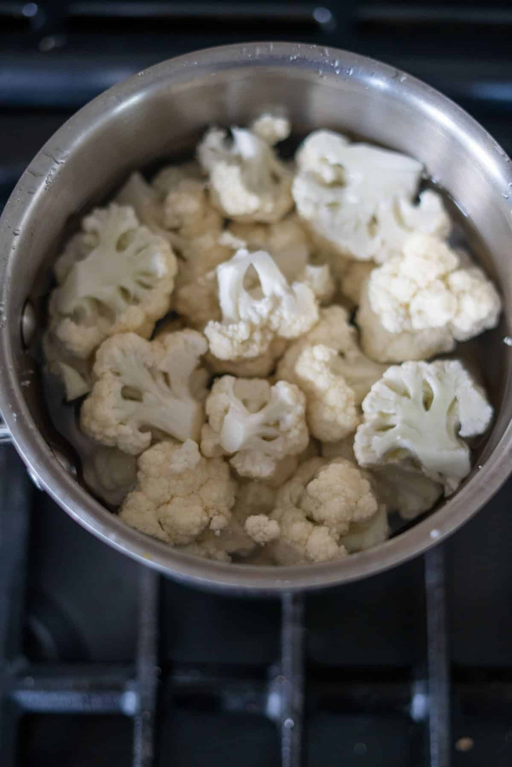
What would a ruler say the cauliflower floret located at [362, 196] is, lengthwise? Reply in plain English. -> Lengthwise, the cauliflower floret located at [362, 196] comes in at around 0.057 m.
